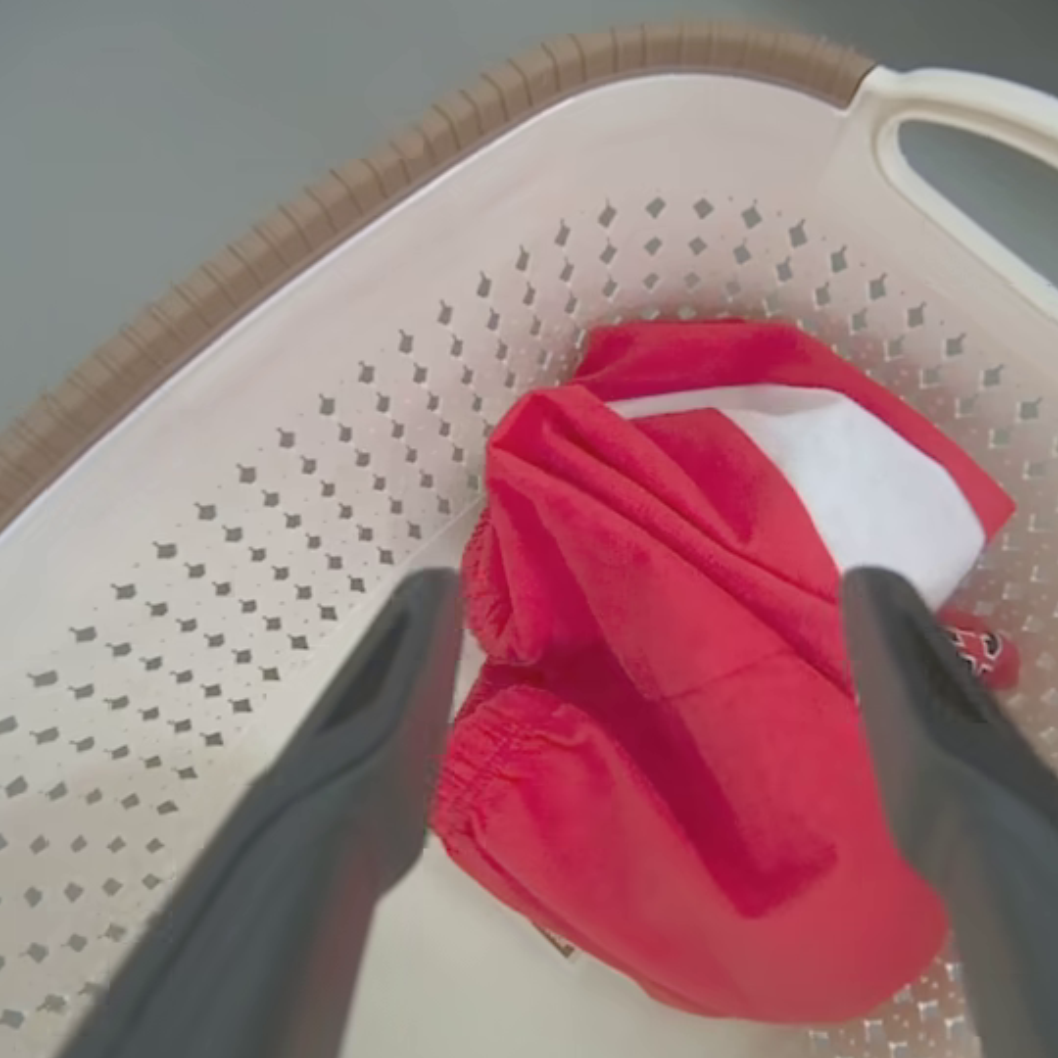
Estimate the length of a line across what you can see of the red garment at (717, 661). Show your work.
True span ≈ 18.0 cm
Edges: (664, 1002), (771, 323)
Span in the image = √((771 − 664)² + (1002 − 323)²) = 687 px
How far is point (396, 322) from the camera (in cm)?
23.4
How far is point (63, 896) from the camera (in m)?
0.237
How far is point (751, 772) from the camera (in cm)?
21.7
